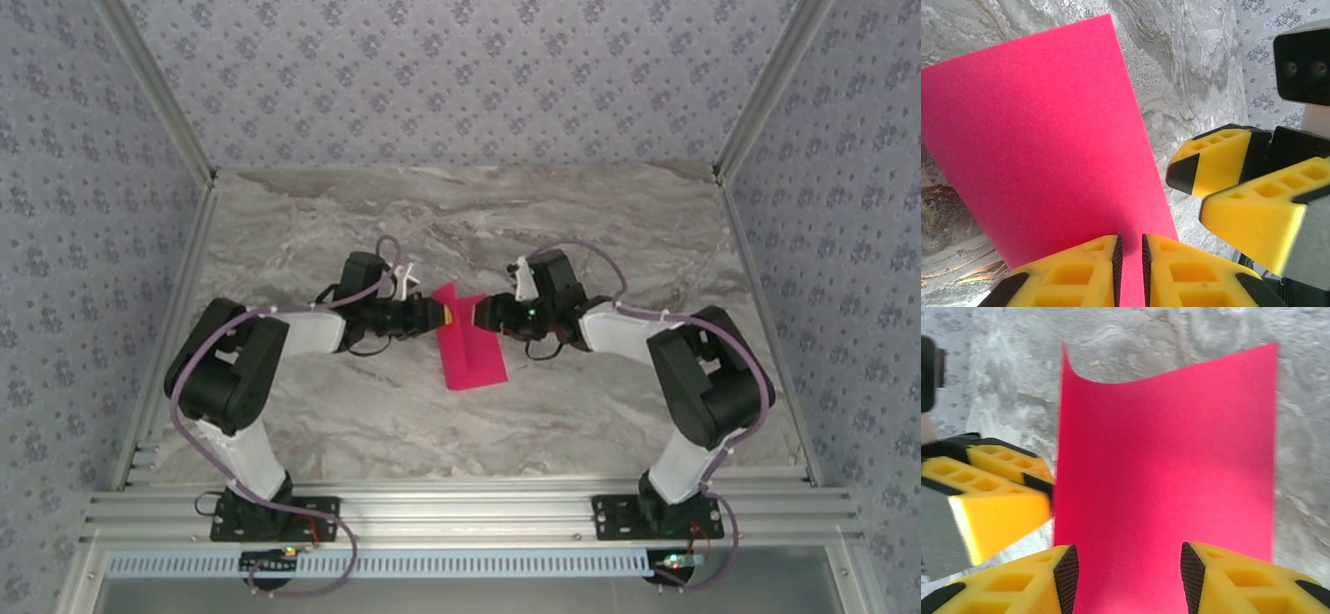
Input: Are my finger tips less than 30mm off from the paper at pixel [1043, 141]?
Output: No.
